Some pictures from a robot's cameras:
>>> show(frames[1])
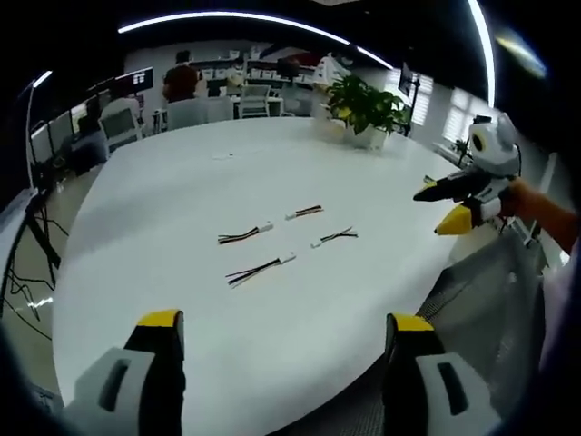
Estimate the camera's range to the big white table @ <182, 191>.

37.5 cm

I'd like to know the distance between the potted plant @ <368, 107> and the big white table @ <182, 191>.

73.6 cm

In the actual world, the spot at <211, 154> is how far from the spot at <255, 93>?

307.9 cm

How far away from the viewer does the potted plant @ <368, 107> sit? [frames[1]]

62.7 cm

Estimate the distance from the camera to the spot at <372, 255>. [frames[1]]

29.3 cm

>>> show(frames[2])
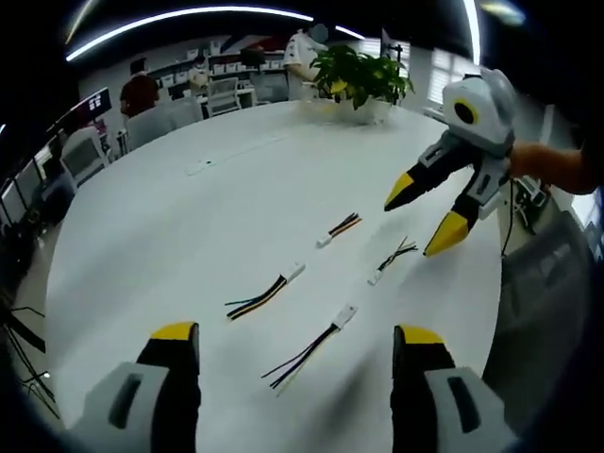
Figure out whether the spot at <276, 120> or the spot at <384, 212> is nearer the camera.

the spot at <384, 212>

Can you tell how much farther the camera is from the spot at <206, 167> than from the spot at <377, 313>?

21.7 cm

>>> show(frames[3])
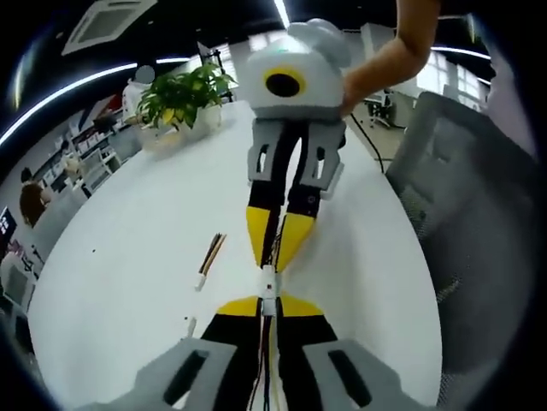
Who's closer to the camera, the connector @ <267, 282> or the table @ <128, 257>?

the connector

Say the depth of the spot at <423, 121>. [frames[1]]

327.0 cm

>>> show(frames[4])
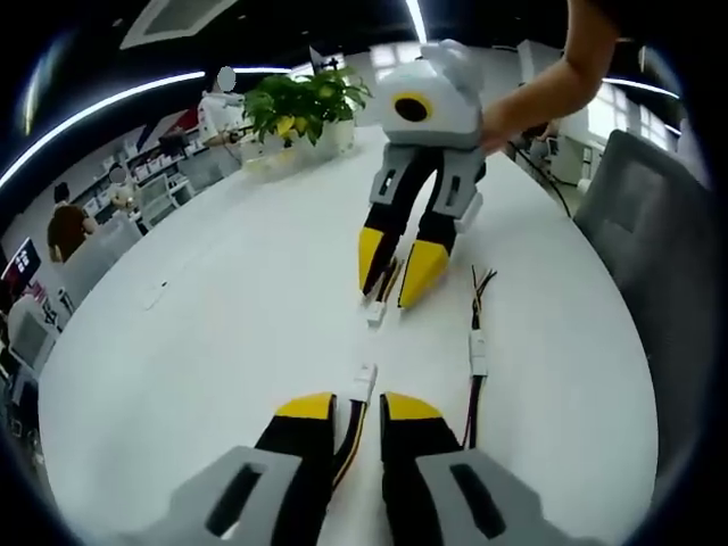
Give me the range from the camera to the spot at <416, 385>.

13.2 cm

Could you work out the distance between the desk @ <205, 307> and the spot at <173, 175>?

458.7 cm

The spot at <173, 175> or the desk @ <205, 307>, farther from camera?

the spot at <173, 175>

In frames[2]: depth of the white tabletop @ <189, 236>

24.0 cm

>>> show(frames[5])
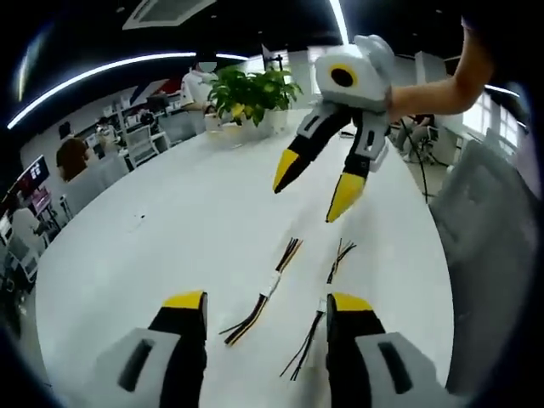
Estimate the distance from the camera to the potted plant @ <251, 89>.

56.7 cm

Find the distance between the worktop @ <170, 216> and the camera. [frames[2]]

27.0 cm

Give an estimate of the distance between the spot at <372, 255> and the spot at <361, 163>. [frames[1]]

43.2 cm

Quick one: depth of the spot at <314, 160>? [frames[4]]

63.0 cm

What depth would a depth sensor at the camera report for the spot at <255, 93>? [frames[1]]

276.2 cm

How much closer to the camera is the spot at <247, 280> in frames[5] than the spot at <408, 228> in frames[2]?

4.9 cm

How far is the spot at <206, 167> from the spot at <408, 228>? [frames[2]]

40.8 cm

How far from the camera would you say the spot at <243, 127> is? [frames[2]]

60.5 cm

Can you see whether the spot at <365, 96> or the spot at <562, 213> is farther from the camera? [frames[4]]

the spot at <365, 96>

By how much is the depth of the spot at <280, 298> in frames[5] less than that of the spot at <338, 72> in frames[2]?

33.2 cm

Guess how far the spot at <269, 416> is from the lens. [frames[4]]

12.7 cm

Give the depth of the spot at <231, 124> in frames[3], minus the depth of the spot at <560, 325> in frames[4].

59.2 cm

